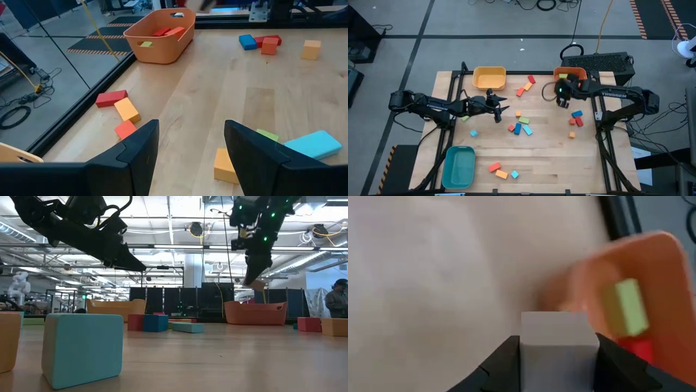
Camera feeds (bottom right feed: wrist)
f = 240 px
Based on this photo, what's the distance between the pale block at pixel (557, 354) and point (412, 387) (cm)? 16.5
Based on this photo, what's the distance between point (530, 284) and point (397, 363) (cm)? 13.9
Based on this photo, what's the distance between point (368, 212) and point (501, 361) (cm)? 18.3
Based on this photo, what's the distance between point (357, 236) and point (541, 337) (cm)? 17.6
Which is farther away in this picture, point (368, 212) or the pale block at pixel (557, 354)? point (368, 212)
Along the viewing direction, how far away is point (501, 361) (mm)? 78
